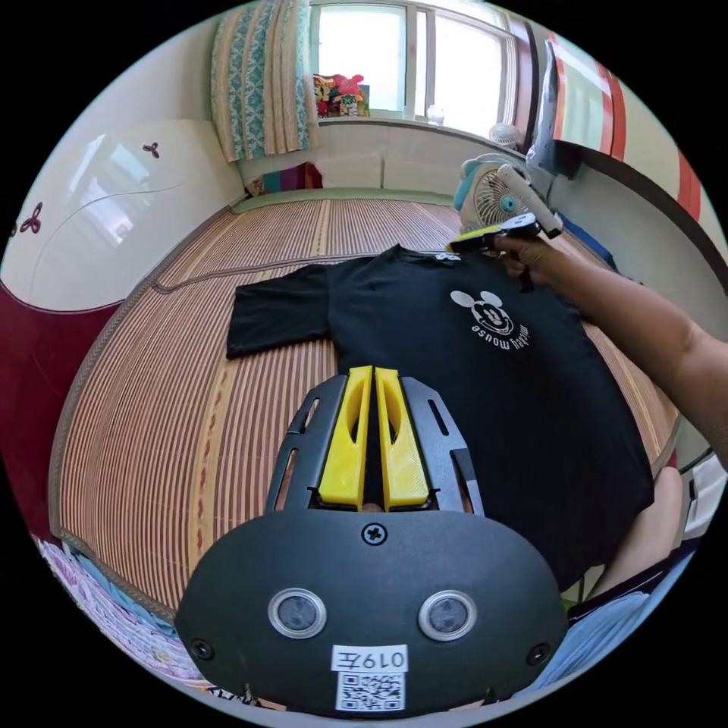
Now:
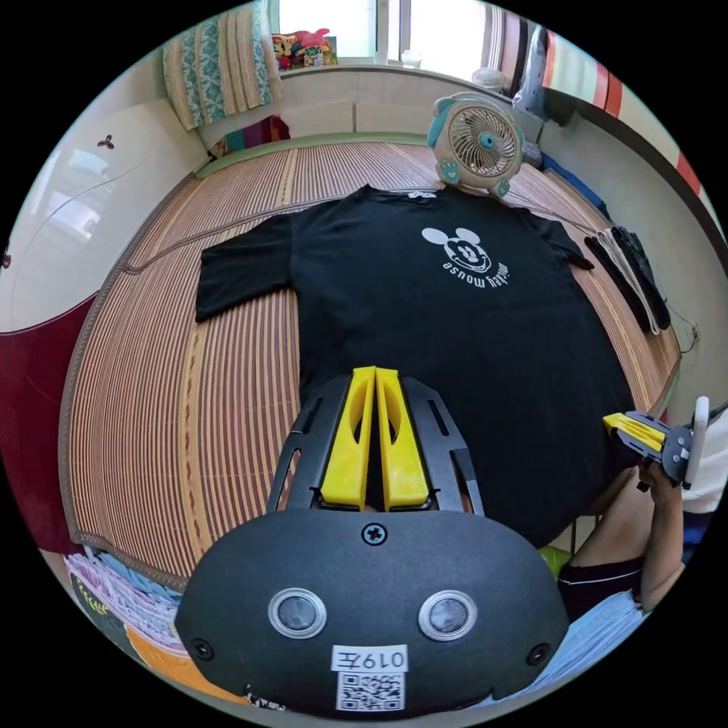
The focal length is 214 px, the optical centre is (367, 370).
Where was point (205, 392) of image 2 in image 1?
[229, 431]
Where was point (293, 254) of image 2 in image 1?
[330, 306]
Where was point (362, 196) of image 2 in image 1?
[394, 256]
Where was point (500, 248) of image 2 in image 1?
[520, 309]
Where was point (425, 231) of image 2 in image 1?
[453, 294]
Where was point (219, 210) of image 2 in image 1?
[254, 250]
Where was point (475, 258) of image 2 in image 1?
[499, 321]
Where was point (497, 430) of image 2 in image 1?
[523, 486]
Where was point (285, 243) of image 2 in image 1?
[322, 294]
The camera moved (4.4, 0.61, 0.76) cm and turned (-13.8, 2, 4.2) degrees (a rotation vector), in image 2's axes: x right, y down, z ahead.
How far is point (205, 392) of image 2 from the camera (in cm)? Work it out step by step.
Same point in image 1: (229, 431)
Lens distortion: too large to triangulate
Depth ~ 28.9 cm
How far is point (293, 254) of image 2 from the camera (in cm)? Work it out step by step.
Same point in image 1: (330, 306)
Lens distortion: too large to triangulate
Depth ~ 38.4 cm
